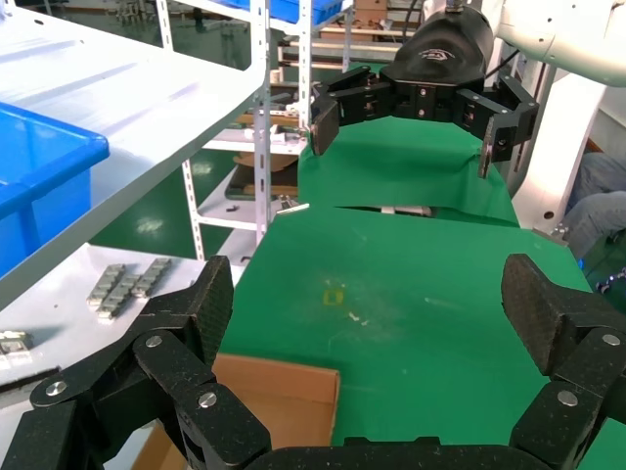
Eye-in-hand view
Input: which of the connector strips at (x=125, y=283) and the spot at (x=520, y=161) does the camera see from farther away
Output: the spot at (x=520, y=161)
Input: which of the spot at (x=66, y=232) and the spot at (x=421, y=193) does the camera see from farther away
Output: the spot at (x=421, y=193)
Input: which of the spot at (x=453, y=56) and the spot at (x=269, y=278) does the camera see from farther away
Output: the spot at (x=269, y=278)
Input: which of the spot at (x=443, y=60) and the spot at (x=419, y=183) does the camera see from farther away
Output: the spot at (x=419, y=183)
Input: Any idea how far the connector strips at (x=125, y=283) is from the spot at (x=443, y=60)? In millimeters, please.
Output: 757 mm
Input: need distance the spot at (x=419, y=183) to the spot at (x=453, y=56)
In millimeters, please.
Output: 1101 mm
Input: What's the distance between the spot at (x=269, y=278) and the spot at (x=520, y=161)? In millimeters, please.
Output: 1557 mm
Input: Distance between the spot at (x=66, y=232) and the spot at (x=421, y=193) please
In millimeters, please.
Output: 1233 mm
